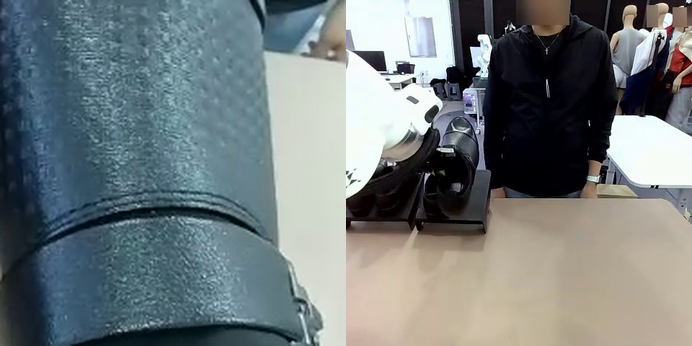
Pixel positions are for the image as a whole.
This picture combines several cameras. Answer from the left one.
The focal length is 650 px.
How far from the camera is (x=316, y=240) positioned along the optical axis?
1.939ft

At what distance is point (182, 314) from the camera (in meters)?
0.111

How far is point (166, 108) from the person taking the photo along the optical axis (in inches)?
5.16

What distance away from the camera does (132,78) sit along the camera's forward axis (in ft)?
0.432

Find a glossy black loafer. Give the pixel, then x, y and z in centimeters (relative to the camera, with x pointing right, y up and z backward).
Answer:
(138, 155), at (-0.7, 0.3, -12.5)

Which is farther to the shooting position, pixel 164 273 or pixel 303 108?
pixel 303 108

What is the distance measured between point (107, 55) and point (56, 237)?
39 millimetres

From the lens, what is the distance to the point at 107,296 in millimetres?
112

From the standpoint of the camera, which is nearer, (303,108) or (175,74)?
(175,74)

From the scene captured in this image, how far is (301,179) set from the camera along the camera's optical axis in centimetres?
61.7

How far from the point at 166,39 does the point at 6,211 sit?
0.050 m

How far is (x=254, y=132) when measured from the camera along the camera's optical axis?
0.147m

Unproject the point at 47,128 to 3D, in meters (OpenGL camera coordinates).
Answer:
(-0.024, 0.009, -0.128)

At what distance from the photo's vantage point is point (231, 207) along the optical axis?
0.426 feet

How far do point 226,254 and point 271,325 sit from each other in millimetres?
15

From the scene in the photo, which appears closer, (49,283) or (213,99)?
(49,283)

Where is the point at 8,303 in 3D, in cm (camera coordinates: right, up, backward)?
(-3.2, -2.5, -12.3)

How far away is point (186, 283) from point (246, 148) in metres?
0.039
